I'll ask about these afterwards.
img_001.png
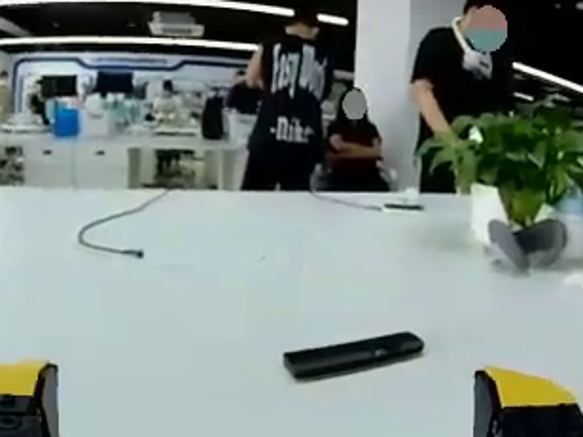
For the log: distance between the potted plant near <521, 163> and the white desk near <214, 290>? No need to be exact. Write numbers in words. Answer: Sixty centimetres.
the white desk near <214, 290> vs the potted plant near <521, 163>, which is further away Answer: The potted plant.
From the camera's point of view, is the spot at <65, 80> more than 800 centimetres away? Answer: No.
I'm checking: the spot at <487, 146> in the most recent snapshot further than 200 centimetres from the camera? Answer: No.
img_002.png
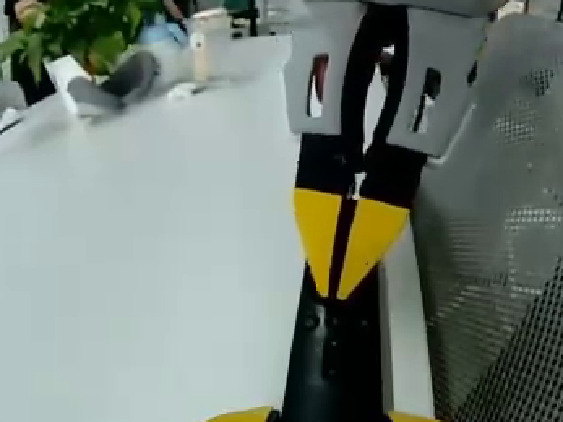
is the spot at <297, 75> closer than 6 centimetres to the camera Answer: No.
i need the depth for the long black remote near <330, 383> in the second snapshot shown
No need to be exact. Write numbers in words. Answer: Eleven centimetres.
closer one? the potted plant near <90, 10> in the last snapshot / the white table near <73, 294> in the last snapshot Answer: The white table.
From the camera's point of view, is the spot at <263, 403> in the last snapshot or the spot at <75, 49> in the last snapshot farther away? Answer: The spot at <75, 49> in the last snapshot.
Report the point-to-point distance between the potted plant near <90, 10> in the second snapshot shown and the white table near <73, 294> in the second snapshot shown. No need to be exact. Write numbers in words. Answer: Fifty-two centimetres.
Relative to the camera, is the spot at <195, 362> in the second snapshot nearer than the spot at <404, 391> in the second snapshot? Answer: No.
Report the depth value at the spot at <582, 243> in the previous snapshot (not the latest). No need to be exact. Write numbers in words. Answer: Sixty-seven centimetres.
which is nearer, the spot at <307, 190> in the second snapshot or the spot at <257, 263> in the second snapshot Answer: The spot at <307, 190> in the second snapshot.
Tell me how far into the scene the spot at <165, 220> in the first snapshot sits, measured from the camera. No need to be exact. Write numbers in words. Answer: Eighty-three centimetres.
